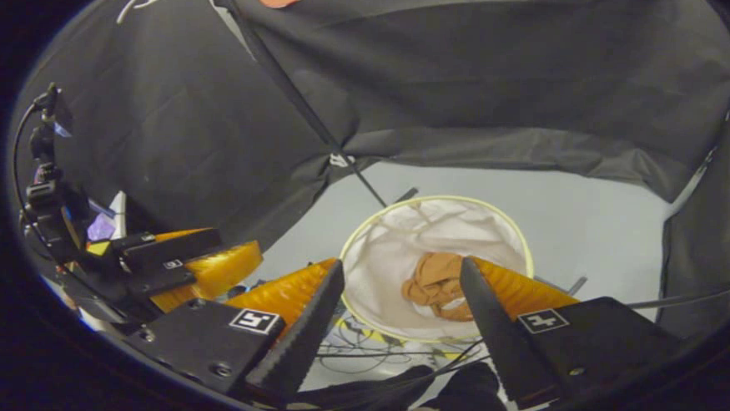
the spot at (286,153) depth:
101.6 centimeters
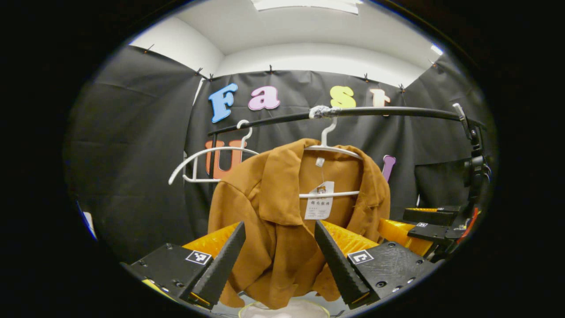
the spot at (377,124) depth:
72.9 centimeters
